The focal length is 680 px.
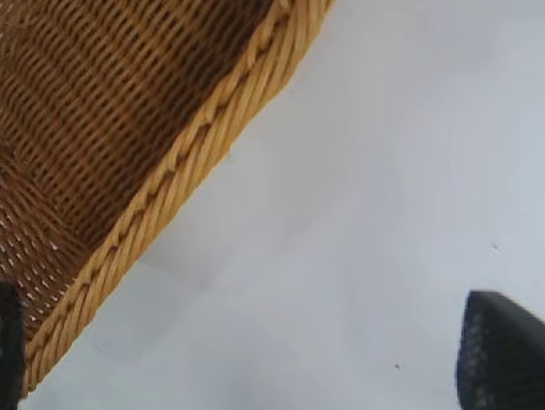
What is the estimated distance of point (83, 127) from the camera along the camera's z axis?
0.342 m

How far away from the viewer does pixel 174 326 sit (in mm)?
349

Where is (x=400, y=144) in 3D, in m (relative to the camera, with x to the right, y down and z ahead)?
(0.050, -0.024, 0.266)

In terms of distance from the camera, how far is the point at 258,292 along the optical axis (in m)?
0.318

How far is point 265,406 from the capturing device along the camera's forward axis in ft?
1.089

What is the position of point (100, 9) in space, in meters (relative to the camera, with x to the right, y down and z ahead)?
(-0.082, -0.093, 0.317)

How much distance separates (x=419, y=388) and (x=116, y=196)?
16.8 cm

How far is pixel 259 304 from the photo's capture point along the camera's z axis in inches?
12.56

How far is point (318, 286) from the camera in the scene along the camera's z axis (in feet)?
0.987

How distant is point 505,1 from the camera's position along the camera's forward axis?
0.235m

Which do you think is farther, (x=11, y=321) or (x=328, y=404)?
(x=328, y=404)

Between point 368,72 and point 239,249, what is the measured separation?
103 millimetres

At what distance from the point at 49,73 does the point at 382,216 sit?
18.7 cm

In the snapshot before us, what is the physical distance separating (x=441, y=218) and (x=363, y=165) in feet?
0.120

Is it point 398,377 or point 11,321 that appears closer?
point 11,321

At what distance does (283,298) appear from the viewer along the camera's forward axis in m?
0.312

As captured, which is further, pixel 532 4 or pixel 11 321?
pixel 532 4

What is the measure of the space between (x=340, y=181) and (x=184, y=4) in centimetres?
10.3

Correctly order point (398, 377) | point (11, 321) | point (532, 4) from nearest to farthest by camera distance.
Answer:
point (11, 321) → point (532, 4) → point (398, 377)

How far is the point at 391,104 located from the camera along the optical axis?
0.865 ft

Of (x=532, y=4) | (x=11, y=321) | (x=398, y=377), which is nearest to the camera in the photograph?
(x=11, y=321)

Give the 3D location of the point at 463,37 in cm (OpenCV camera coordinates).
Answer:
(6.8, -6.0, 24.4)

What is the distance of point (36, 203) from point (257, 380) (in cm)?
15.0
